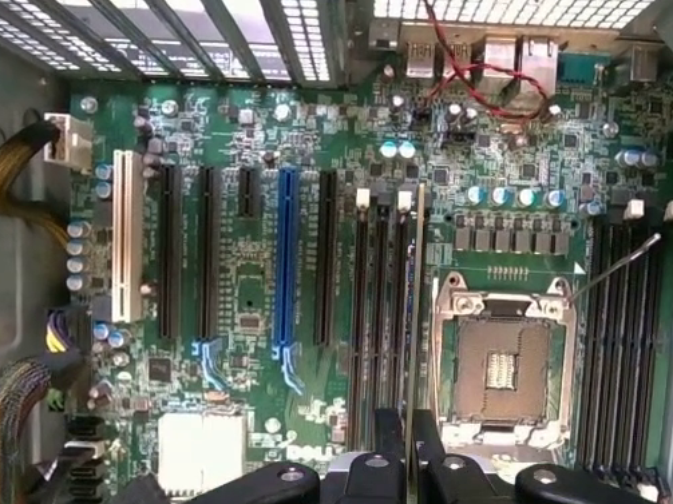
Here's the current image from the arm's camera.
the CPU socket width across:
7.6 centimetres
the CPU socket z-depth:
28.1 centimetres
